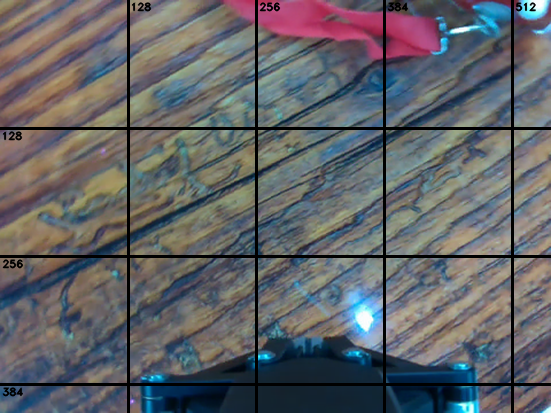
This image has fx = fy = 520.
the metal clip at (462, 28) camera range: 41.9 cm.
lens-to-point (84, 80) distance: 44.4 cm.
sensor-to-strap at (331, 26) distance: 42.0 cm.
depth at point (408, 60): 43.3 cm.
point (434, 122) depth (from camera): 43.5 cm.
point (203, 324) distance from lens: 44.7 cm.
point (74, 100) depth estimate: 44.5 cm.
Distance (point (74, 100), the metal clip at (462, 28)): 32.5 cm.
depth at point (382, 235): 44.0 cm.
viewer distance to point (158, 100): 44.2 cm.
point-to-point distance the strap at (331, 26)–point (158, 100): 15.4 cm.
